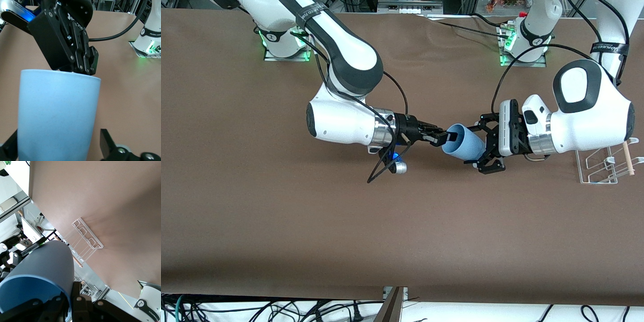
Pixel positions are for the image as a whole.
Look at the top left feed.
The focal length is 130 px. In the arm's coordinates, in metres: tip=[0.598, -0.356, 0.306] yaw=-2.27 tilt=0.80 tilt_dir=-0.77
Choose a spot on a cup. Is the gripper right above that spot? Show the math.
Cup: at (58, 114)
Going straight down, the gripper lands at: (62, 131)
Error right in the picture ≈ -0.003 m
Error up in the picture ≈ -0.009 m (as if seen from straight overhead; perspective puts the point's pixel above the landing spot)
Picture right, in the arm's axes = (cos(yaw), sin(yaw)) = (cos(-2.27), sin(-2.27)) = (-0.644, -0.765)
Picture up, in the arm's axes = (-sin(yaw), cos(yaw)) = (0.765, -0.644)
Move = error right * picture right + error up * picture up = -0.003 * (-0.644, -0.765) + (-0.009) * (0.765, -0.644) = (-0.005, 0.008) m
New position = tip + move = (0.598, -0.356) + (-0.005, 0.008) = (0.593, -0.348) m
Distance to move = sqrt((-0.005)^2 + 0.008^2) = 0.009 m
Lined up (within 0.02 m)? 0.009 < 0.02, so yes
